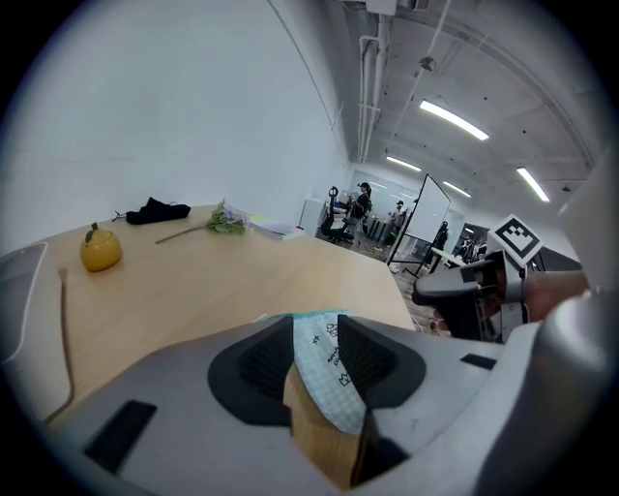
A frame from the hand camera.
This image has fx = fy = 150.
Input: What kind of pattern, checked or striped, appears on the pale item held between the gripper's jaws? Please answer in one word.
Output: Checked
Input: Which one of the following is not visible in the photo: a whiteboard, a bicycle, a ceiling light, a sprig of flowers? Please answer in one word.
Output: Bicycle
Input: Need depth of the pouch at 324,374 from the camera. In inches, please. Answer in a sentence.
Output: In this image, the depth of the pouch at 324,374 is roughly 5.6 inches.
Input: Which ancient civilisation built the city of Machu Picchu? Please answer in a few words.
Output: The Inca civilisation
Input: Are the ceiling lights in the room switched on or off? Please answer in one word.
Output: On
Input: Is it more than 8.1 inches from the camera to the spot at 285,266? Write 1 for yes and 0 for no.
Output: 1
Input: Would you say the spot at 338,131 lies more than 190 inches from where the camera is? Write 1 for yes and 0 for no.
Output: 0
